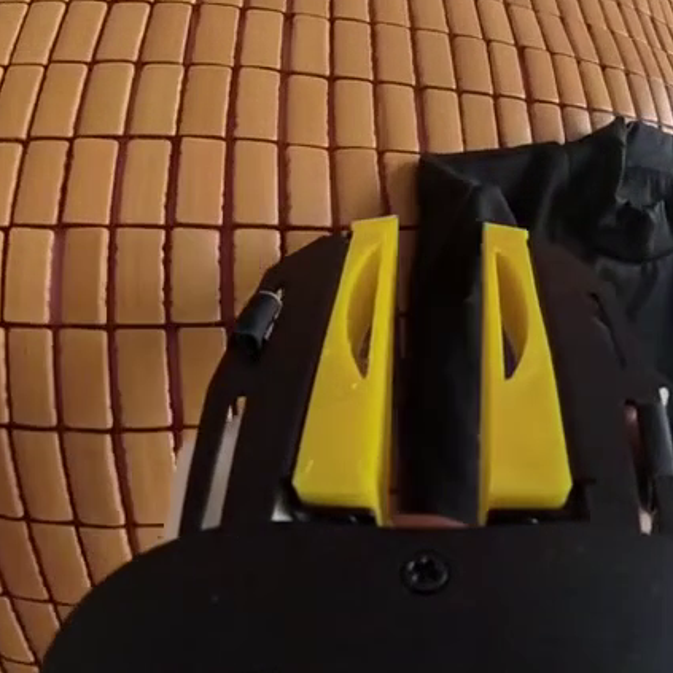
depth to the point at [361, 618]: 5 cm
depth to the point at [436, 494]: 19 cm
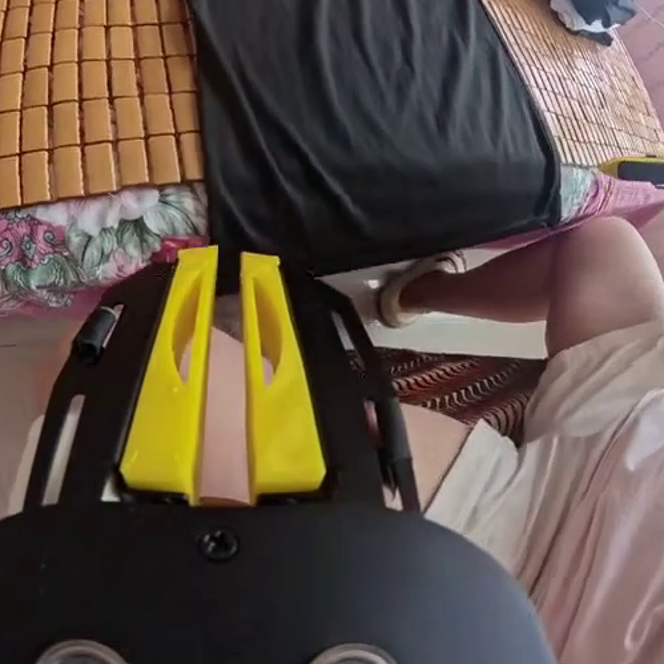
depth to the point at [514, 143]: 41 cm
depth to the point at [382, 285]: 94 cm
